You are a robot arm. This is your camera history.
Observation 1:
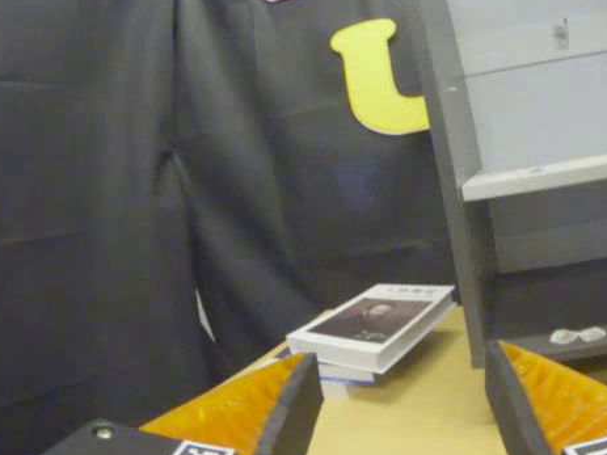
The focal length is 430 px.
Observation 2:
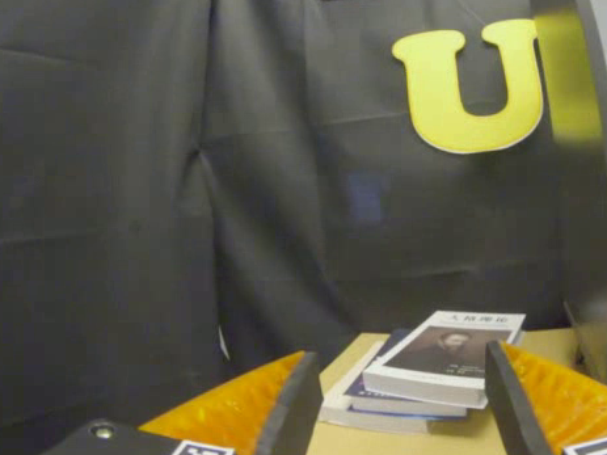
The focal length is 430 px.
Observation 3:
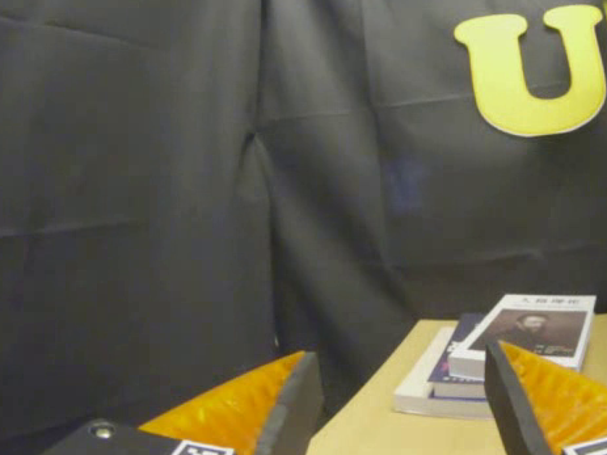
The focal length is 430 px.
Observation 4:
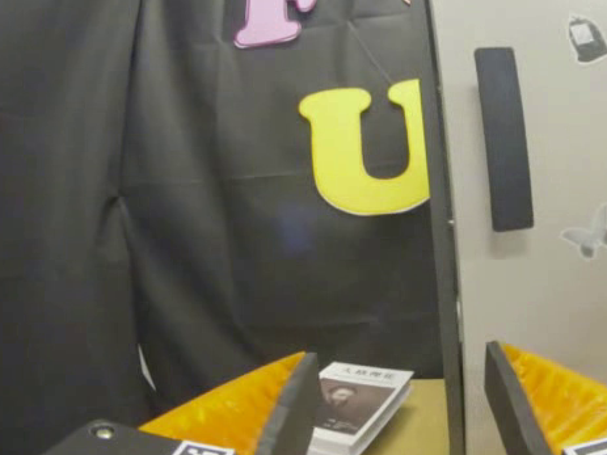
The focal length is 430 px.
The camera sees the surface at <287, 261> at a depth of 96.9cm.
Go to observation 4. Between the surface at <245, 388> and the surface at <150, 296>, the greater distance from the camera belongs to the surface at <150, 296>.
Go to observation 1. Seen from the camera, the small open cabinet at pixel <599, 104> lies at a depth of 49.3cm.
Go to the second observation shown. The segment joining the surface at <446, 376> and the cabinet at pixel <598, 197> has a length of 32.0cm.
